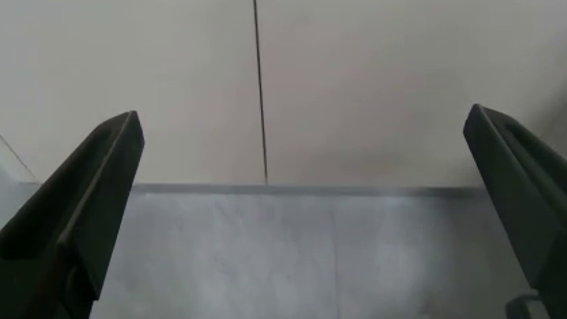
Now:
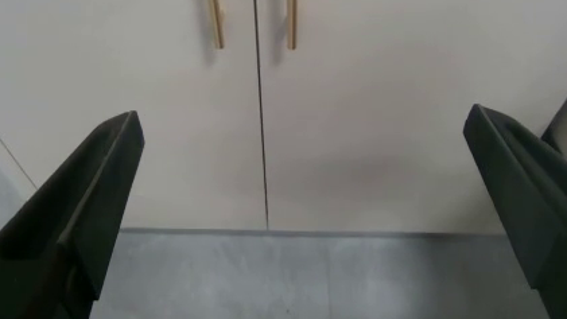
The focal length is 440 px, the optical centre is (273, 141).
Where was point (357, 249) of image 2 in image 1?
[366, 209]
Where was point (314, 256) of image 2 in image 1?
[319, 217]
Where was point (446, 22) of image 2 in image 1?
out of view
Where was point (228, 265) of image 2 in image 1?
[223, 227]
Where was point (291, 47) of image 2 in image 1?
out of view
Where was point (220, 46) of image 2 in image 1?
out of view
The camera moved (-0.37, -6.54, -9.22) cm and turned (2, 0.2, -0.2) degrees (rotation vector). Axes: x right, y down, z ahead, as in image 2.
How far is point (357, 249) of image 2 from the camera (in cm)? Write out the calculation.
Same point in image 1: (366, 209)
Lens distortion: small
With the camera's turn undone = (366, 209) rotated by (-2, -0.2, 0.2) degrees = (365, 225)
Disparity in y = 225 - 249 = -24 px
Pixels from centre = 225 - 141 = 84 px
Depth = (focal length · move down - pixels from centre · move ahead) / disparity = (440 · (-6.54) - 84 · (-9.22)) / (-24) = (-2877.6 - (-774.48)) / (-24) = -2103.12 / (-24) = 87.6 cm
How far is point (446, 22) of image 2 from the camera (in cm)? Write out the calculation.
Same point in image 1: out of view, so can't triangulate
Estimated depth ≈ 47.7 cm
